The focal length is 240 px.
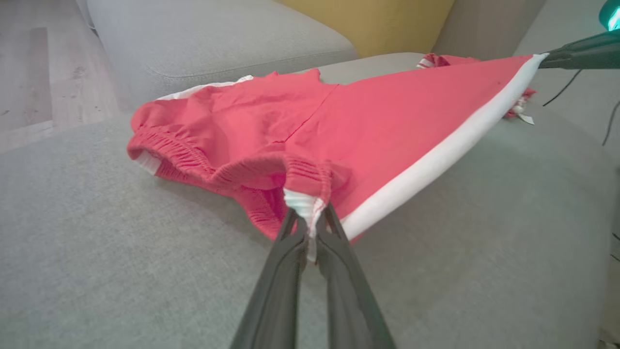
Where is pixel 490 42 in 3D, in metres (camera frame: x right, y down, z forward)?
(0.561, -0.444, 0.710)

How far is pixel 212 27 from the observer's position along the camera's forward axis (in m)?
0.523

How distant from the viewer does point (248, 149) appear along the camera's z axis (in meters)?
0.216

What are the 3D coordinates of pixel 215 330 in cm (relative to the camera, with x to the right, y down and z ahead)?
(-5.3, 8.2, 13.2)

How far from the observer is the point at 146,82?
44.2 centimetres

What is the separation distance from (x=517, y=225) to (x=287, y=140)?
0.779ft

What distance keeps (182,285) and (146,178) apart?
0.342 ft

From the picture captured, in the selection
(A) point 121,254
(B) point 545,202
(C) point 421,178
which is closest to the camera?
(C) point 421,178

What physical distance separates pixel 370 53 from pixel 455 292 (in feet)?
2.350

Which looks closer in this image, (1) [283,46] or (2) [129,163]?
(2) [129,163]

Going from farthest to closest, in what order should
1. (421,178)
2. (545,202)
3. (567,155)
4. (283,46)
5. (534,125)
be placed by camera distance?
(283,46) > (534,125) > (567,155) > (545,202) > (421,178)

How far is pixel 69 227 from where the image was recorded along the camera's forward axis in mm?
161

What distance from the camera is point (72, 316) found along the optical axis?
0.126m

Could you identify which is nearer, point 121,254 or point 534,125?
point 121,254

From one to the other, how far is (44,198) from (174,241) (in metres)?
0.120

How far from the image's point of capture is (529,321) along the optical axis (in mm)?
167

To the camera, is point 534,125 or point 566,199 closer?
point 566,199

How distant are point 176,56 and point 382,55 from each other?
433mm

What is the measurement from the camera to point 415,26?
0.678 meters

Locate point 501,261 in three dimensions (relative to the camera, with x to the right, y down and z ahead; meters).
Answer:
(0.160, 0.064, 0.193)

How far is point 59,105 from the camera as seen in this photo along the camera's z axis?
0.844 metres

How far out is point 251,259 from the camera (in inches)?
6.33

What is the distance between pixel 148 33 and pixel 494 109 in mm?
650
